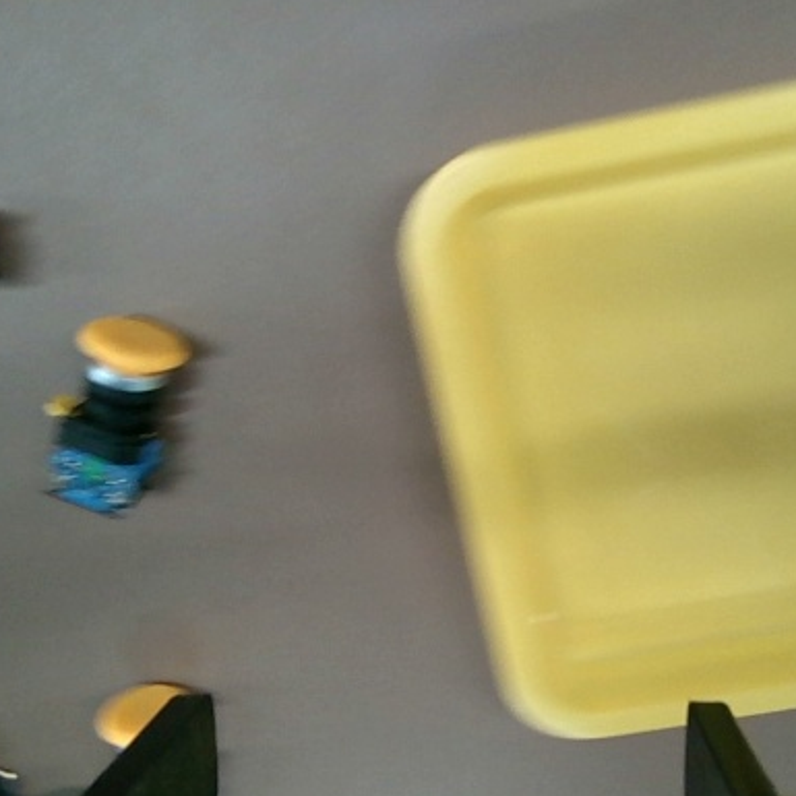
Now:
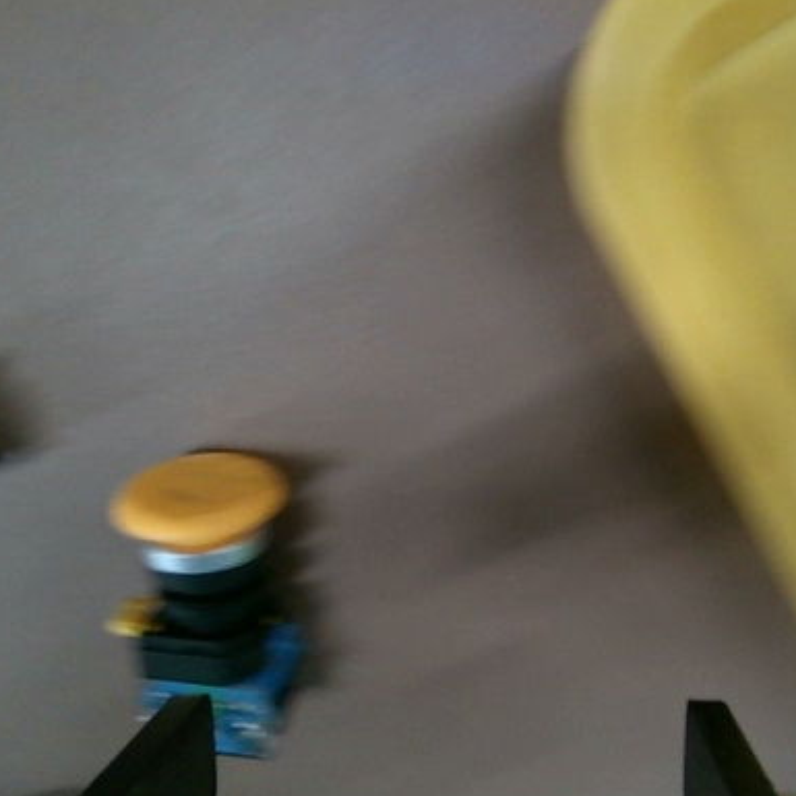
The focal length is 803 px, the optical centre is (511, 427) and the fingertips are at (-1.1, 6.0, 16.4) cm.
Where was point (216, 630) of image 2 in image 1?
[117, 426]
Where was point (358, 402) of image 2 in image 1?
[247, 320]
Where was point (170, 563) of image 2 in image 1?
[100, 378]
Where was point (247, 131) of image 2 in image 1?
[232, 145]
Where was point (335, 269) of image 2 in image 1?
[259, 240]
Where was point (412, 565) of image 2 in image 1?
[247, 433]
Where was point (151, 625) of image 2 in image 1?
[72, 412]
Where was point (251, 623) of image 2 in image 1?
[137, 432]
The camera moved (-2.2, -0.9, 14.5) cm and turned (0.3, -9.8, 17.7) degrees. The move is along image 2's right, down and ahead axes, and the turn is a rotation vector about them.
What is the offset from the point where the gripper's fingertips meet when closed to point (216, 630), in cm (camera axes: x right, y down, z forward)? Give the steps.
Same point in image 1: (117, 426)
Lens distortion: small
Corrected for the turn = (117, 426) rotated by (-0.3, 9.8, -17.7) degrees = (291, 522)
Parallax in y = 522 - 630 = -108 px
Pixels from centre = 522 - 427 = 95 px
Depth = (focal length * move down - pixels from centre * move ahead) / parallax = (803 * (-0.9) - 95 * 14.5) / (-108) = (-722.7 - 1377.5) / (-108) = -2100.2 / (-108) = 19.4 cm
Right of the camera = (x - centre x) * depth / focal length = (216 - 511) * 19.4 / 803 = -7.1 cm
Down from the camera = (y - centre y) * depth / focal length = (630 - 427) * 19.4 / 803 = 4.9 cm
From the fingertips = (right, down, depth) - fingertips = (-7.1, 4.9, 19.4) - (-1.1, 6.0, 16.4) = (-6.0, -1.1, 3.0) cm
Would closing now pinch that exact spot? no
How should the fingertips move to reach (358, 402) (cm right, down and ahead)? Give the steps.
Same point in image 1: (247, 320)
Lens distortion: small, but the point shifts too little to triangulate reliably
Depth: about 20.8 cm
Right of the camera = (x - centre x) * depth / focal length = (358 - 511) * 20.8 / 803 = -4.0 cm
Down from the camera = (y - centre y) * depth / focal length = (402 - 427) * 20.8 / 803 = -0.6 cm
From the fingertips = (right, down, depth) - fingertips = (-4.0, -0.6, 20.8) - (-1.1, 6.0, 16.4) = (-2.9, -6.6, 4.4) cm
Would closing now pinch that exact spot? no
